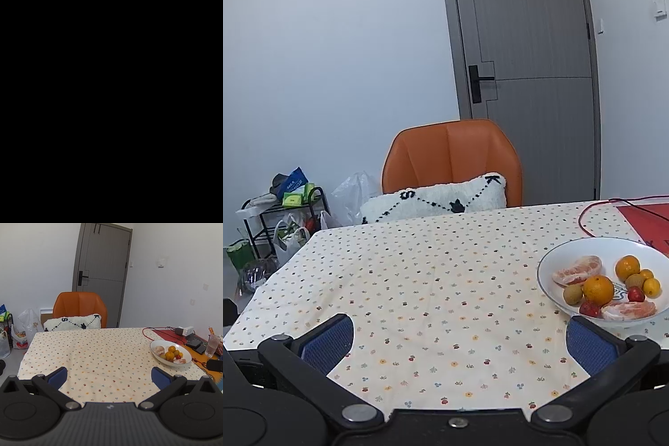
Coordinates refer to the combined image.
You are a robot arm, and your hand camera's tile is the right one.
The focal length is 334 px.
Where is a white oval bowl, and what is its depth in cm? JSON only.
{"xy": [667, 271], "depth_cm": 40.5}
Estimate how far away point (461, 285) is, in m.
0.505
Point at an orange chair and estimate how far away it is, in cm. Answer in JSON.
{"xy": [451, 157], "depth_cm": 116.3}
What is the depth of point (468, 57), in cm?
177.5
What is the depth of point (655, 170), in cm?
128.0
